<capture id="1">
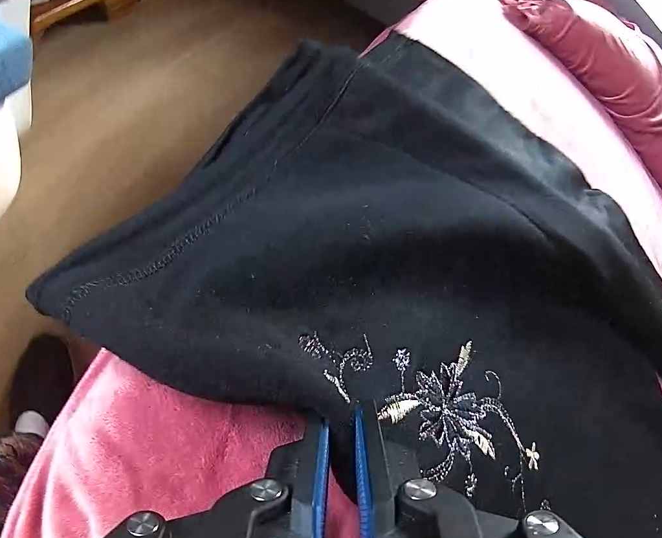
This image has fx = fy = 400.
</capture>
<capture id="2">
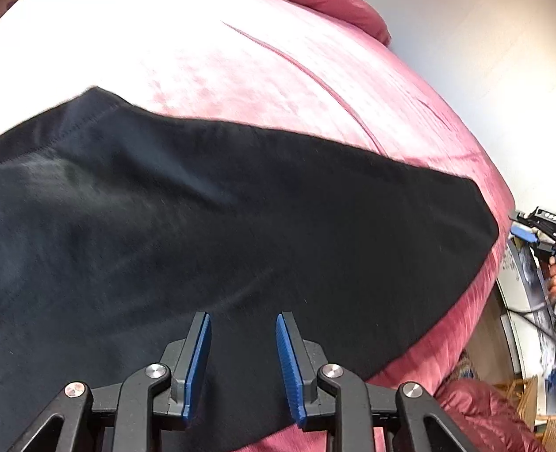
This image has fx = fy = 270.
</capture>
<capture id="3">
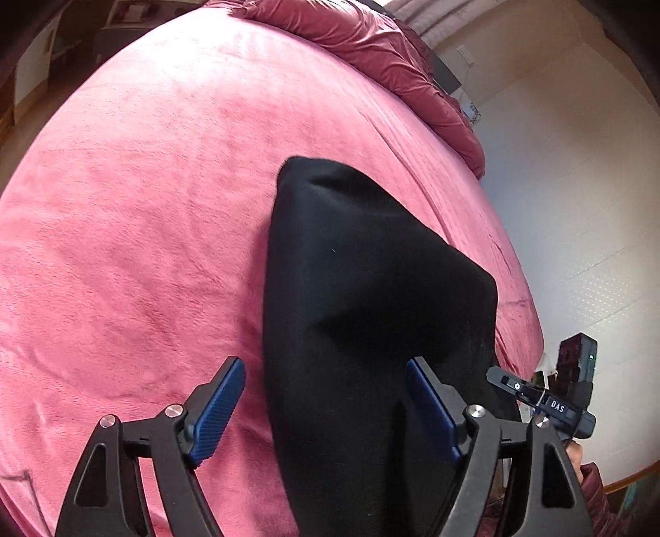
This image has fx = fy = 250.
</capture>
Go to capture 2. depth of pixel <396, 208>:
28.7 centimeters
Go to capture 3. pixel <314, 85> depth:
38.2 centimeters
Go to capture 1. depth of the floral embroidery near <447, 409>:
15.3 centimeters
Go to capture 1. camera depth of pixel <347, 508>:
12.5 centimeters
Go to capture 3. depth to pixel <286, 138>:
25.6 centimeters
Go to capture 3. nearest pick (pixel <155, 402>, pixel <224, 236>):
pixel <155, 402>
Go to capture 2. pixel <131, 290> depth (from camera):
14.0 centimeters
